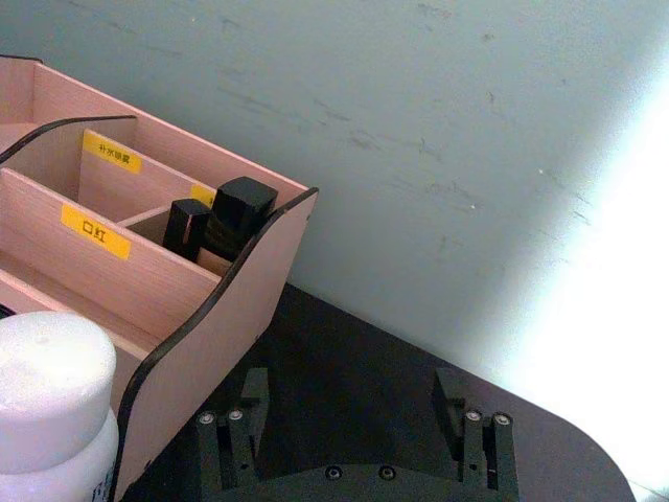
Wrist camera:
- point (190, 469) camera depth (centimeters): 23.9
- spatial distance point (620, 161) to point (122, 373) (centimeters): 38.8
- distance between point (276, 411) and point (562, 151) (centimeters): 31.2
